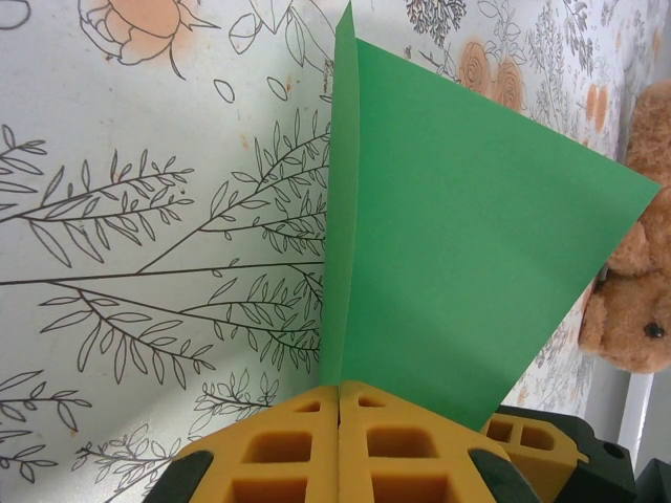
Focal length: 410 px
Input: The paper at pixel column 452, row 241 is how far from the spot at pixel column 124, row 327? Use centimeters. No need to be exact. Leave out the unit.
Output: 8
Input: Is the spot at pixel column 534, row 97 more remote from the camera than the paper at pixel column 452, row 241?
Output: yes
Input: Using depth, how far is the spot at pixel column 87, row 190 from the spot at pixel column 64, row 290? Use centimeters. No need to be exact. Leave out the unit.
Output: 2
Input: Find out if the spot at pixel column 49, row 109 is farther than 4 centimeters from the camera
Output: yes
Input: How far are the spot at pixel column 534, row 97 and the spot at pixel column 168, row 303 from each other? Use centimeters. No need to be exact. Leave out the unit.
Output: 23
